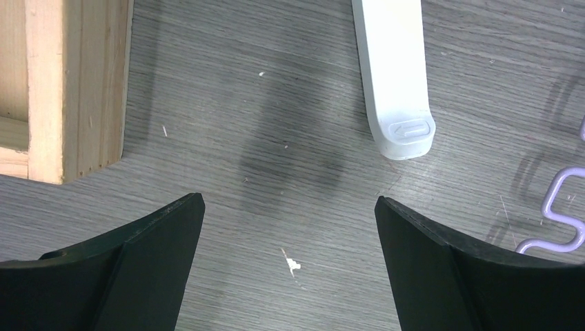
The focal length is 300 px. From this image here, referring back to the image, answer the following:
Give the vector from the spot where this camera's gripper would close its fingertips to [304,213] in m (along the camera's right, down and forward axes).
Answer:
(0.010, 0.012, 0.047)

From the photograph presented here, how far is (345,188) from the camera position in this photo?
0.191 m

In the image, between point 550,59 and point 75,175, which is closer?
point 75,175

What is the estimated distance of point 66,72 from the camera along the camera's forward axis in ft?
0.418

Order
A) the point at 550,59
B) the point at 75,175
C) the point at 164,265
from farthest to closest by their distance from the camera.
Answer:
1. the point at 550,59
2. the point at 75,175
3. the point at 164,265

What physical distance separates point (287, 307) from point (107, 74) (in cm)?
18.7

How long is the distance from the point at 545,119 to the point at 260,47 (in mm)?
175

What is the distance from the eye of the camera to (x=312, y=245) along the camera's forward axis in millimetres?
202

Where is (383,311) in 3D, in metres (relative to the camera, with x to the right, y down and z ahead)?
(0.066, 0.104, 0.214)

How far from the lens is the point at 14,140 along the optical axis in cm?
14.5

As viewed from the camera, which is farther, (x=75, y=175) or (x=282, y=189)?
(x=282, y=189)

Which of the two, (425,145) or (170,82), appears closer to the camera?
(425,145)

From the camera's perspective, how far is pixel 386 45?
0.489 ft

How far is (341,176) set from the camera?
0.189 m

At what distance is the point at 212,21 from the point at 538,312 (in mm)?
182

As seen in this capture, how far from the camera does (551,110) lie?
0.575ft

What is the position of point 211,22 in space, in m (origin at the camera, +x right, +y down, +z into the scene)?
(-0.046, -0.082, 0.168)

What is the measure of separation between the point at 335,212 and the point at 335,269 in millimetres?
43

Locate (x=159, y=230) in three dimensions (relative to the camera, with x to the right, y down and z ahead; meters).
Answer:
(-0.046, 0.022, 0.102)

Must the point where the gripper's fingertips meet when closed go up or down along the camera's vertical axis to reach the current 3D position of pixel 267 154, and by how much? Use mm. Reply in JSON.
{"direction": "up", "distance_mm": 26}

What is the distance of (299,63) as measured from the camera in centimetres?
17.2

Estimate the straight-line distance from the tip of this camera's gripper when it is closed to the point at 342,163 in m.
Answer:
0.054

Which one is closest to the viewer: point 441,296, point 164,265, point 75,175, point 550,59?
point 441,296

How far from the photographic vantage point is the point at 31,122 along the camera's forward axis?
131mm

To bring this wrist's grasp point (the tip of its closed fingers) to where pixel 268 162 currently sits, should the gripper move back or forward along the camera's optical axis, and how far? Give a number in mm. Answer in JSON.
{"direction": "forward", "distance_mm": 39}

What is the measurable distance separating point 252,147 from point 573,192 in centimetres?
20.6

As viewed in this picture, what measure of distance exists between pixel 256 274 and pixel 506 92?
0.196 m
